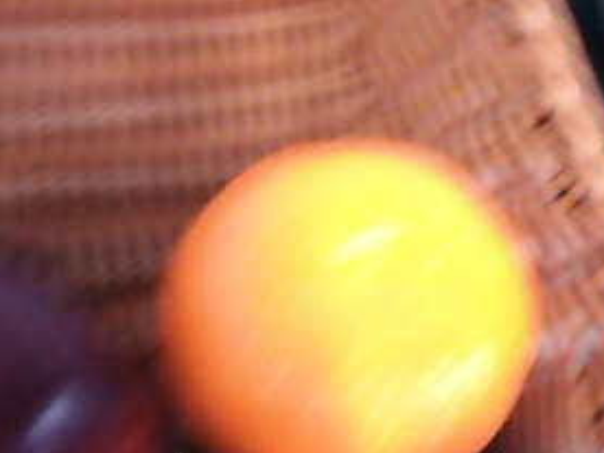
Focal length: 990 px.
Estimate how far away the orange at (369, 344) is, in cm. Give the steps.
Real span ≈ 7.3 cm
Edges: (219, 194), (477, 452)
Span in pixels = √((477 - 219)² + (452 - 194)²) = 365 px
Depth = focal length · real span / span in pixels = 990 · 7.3 / 365 = 19.8 cm
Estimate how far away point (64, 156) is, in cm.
24.8
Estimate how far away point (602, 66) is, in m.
0.311
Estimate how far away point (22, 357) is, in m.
0.169
